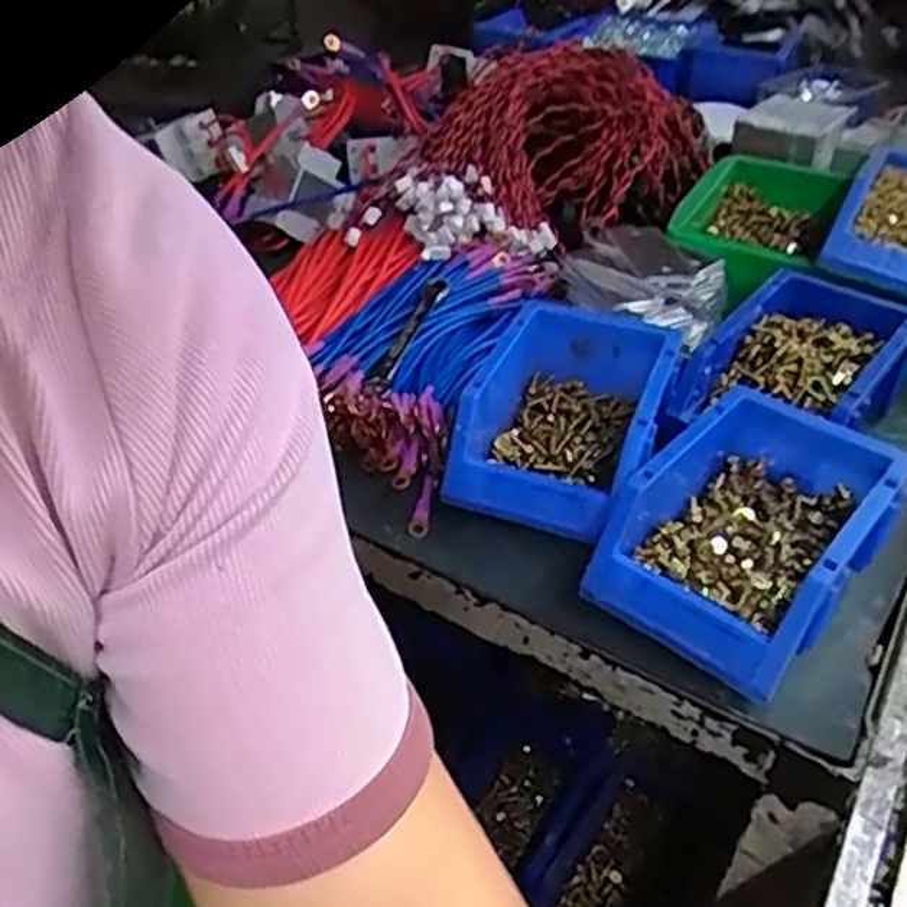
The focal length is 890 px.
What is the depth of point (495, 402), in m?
0.518
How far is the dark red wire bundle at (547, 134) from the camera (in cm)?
76.9
